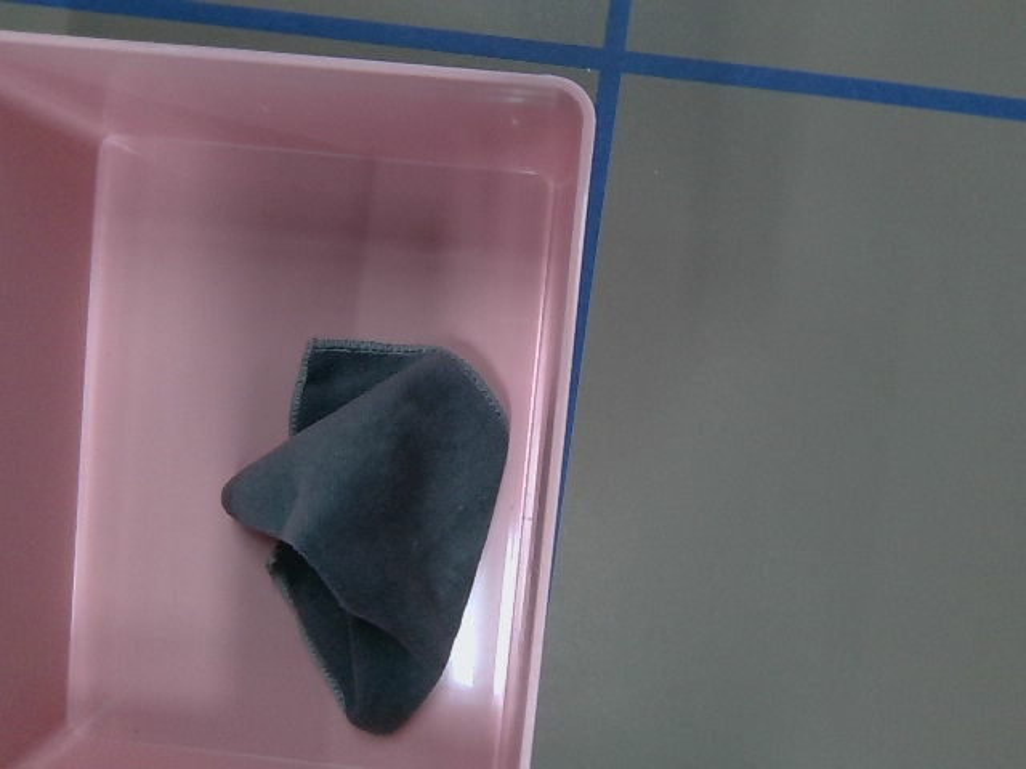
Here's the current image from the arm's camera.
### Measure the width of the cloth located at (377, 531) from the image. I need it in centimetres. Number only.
12.4

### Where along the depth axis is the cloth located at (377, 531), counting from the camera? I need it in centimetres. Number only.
32.2

